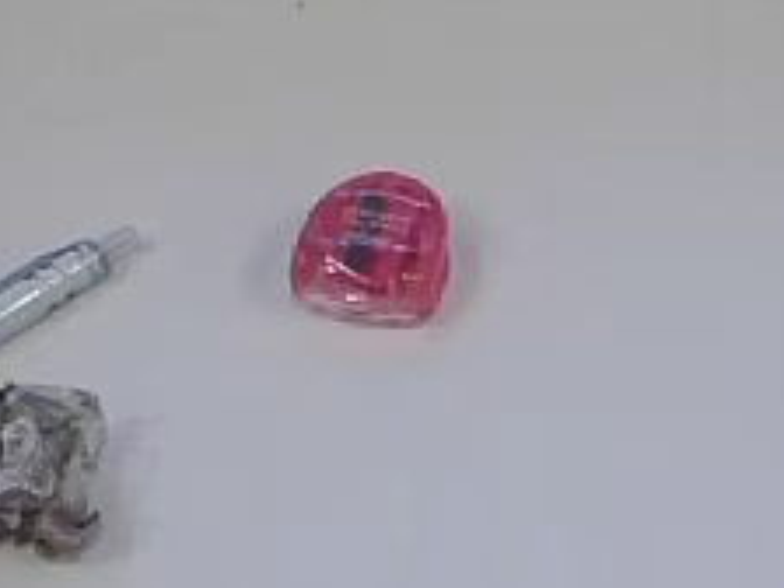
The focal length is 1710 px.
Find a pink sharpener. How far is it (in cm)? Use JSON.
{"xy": [376, 250], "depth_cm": 43.0}
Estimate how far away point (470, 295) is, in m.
0.440
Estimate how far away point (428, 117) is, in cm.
48.3
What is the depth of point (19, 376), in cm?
42.1
